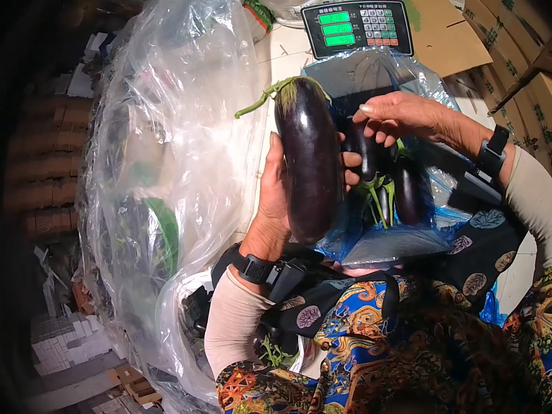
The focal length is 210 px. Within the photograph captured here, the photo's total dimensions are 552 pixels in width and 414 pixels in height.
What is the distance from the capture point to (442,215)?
287 mm

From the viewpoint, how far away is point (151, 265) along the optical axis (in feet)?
2.358

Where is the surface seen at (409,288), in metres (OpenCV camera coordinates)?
(0.241, 0.144, 0.307)

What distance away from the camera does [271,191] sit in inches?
9.91

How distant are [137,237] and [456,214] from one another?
1060 millimetres

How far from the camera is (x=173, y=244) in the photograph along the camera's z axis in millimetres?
754

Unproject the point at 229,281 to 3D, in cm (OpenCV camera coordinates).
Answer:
(-6.5, 10.3, 27.9)

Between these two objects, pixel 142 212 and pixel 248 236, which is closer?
pixel 248 236

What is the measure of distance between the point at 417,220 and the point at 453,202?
0.130m

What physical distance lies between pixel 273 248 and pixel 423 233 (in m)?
0.258

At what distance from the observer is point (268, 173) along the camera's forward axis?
0.244 metres

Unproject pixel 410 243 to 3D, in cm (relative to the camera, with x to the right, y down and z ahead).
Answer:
(21.4, 5.7, 28.6)

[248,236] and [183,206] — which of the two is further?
[183,206]

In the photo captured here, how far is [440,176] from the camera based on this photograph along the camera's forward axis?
28.5cm

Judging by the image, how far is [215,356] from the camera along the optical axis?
24.0 centimetres

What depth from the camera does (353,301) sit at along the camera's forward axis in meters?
0.364

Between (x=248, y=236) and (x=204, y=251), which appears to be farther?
(x=204, y=251)

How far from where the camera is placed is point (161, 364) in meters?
0.986

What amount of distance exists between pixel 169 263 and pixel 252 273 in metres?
0.633

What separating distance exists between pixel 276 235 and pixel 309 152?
0.408 feet

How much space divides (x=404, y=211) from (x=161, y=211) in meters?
0.820
